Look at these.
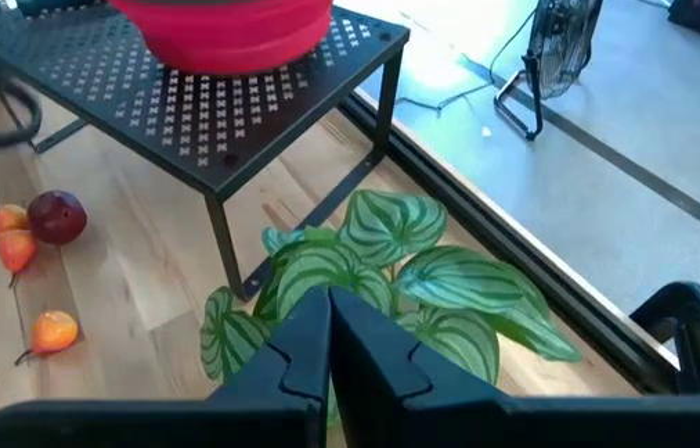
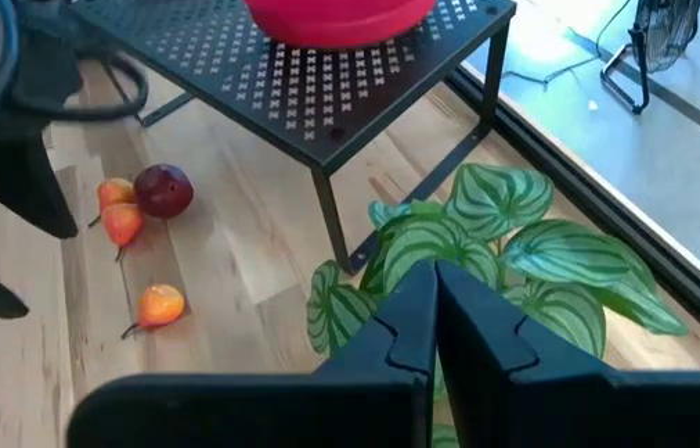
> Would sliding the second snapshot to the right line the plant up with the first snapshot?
no
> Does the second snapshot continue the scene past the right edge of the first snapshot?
no
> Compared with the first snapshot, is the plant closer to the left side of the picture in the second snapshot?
no
